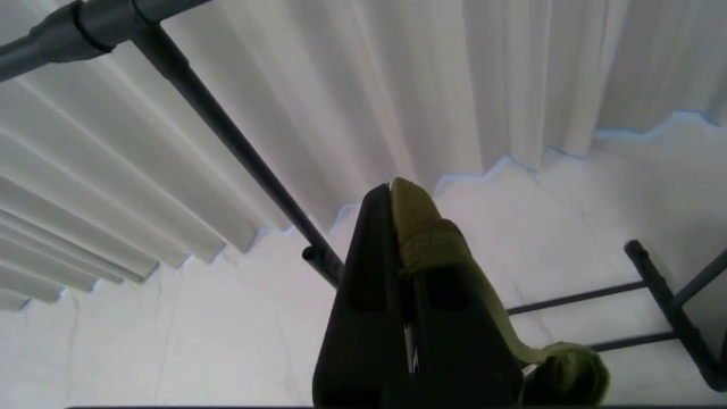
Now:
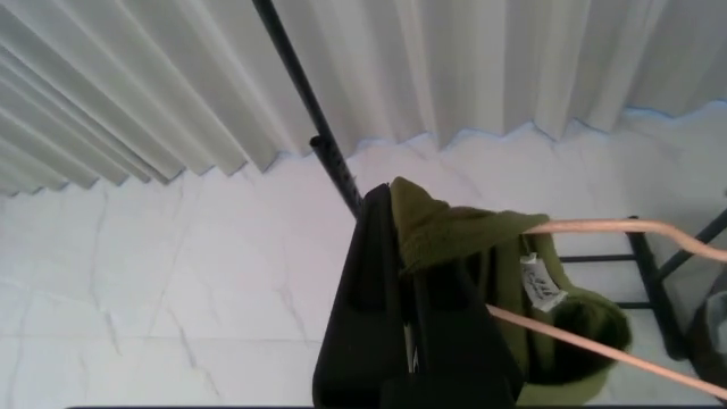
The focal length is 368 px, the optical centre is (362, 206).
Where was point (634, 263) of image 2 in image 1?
[647, 290]
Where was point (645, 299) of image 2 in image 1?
[669, 329]
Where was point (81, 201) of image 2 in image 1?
[47, 316]
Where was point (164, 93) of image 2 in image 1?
[126, 194]
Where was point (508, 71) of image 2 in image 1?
[478, 117]
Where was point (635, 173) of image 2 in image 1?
[621, 194]
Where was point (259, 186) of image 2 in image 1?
[242, 267]
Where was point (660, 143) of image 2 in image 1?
[637, 160]
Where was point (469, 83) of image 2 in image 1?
[441, 133]
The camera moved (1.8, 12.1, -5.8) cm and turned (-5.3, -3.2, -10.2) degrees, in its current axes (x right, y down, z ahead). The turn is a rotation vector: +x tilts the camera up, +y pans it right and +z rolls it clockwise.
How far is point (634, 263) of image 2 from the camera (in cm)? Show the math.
Same point in image 1: (647, 290)
Lens distortion: small
With the camera's turn undone = (647, 290) rotated by (5.3, 3.2, 10.2) degrees = (657, 310)
Disparity in y = 310 − 263 = 47 px
Pixels from centre = 310 − 206 = 104 px
Depth = (focal length × move down − pixels from centre × move ahead) / disparity = (368 × 12.1 − 104 × (-5.8)) / 47 = (4452.8 − (-603.2)) / 47 = 5056 / 47 = 107.6 cm
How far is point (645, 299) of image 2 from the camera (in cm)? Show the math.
Same point in image 1: (669, 329)
Lens distortion: small
With the camera's turn undone = (669, 329) rotated by (5.3, 3.2, 10.2) degrees = (670, 351)
Disparity in y = 351 − 299 = 52 px
Pixels from centre = 351 − 206 = 145 px
Depth = (focal length × move down − pixels from centre × move ahead) / disparity = (368 × 12.1 − 145 × (-5.8)) / 52 = (4452.8 − (-841)) / 52 = 5293.8 / 52 = 101.8 cm
